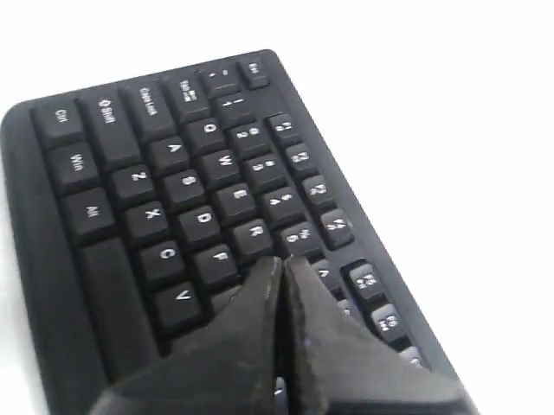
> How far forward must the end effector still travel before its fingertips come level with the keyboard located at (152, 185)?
About 75 mm
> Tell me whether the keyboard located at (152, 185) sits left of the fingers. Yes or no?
Yes
